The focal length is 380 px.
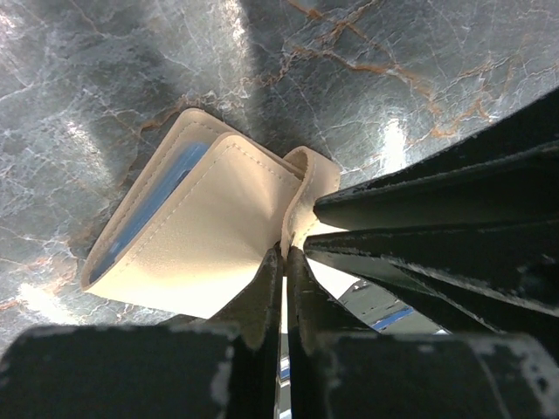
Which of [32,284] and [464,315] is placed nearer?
[464,315]

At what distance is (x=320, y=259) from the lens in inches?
5.07

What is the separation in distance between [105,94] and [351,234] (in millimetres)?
82

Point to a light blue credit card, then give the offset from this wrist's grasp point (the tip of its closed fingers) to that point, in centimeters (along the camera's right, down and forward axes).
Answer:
[152, 202], offset (-4.4, -2.1, -2.5)

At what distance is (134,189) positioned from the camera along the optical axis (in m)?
0.13

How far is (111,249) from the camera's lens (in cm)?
13.1

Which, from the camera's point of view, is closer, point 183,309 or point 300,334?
point 300,334

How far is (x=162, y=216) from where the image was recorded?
0.12 metres

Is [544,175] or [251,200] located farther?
[251,200]

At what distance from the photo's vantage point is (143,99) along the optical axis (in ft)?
0.37

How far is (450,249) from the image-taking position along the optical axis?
85 mm

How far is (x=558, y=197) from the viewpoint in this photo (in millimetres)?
81

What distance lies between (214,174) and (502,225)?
0.08 meters

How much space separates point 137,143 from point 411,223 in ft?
0.29

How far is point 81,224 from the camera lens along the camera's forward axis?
0.13 metres

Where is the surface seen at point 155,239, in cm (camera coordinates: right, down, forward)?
(-4.0, 1.0, 12.4)

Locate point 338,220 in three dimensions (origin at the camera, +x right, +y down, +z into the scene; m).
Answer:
(0.021, 0.004, 0.133)

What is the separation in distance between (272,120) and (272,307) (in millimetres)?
70
